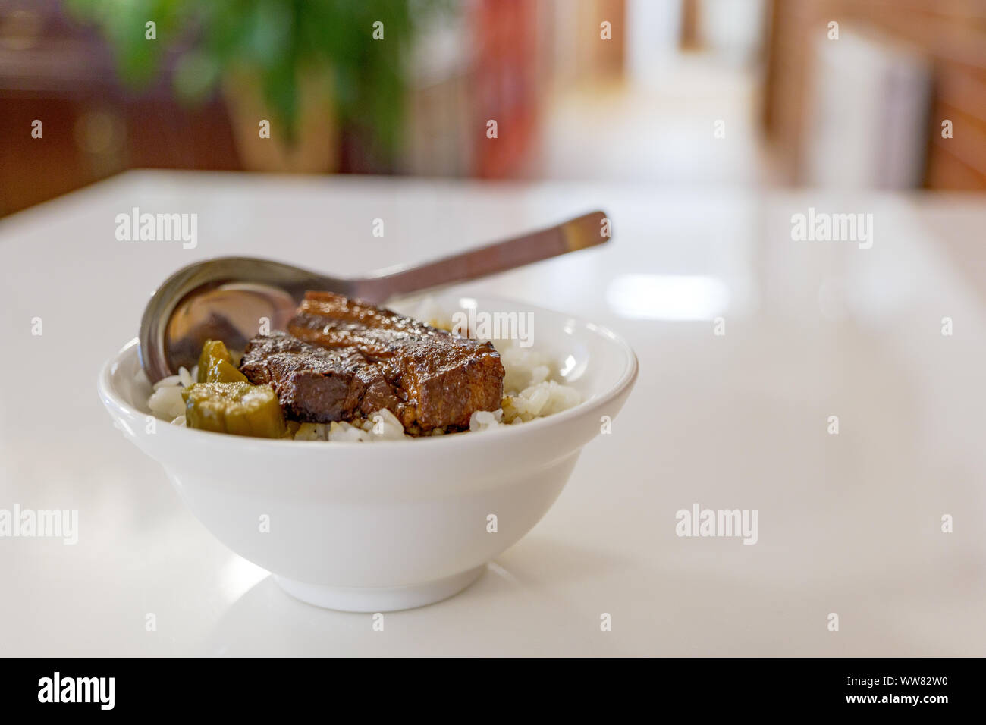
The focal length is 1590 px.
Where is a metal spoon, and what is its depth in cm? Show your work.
Pixel: (285, 286)
Opposite edges: (143, 325), (604, 231)
Apparent size = sqrt((604 - 143)^2 + (325 - 231)^2) = 470 px
Physical size: about 14.2 cm
Distance from the camera = focal length * physical size / apparent size = 1590 * 14.2 / 470 = 48.0 cm
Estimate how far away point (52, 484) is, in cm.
50.0
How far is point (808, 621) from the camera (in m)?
0.423
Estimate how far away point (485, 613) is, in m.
0.423
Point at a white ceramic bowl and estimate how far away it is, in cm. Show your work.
Pixel: (383, 485)
Opposite edges: (193, 509), (615, 462)
Apparent size = sqrt((615 - 193)^2 + (509 - 462)^2) = 425 px
Physical size: about 10.5 cm
Distance from the camera = focal length * physical size / apparent size = 1590 * 10.5 / 425 = 39.3 cm
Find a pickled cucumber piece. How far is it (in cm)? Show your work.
Pixel: (233, 409)
Opposite edges: (181, 397), (283, 417)
Apparent size = sqrt((283 - 181)^2 + (417 - 397)^2) = 104 px
Physical size: about 2.6 cm
Distance from the camera = focal length * physical size / apparent size = 1590 * 2.6 / 104 = 39.8 cm
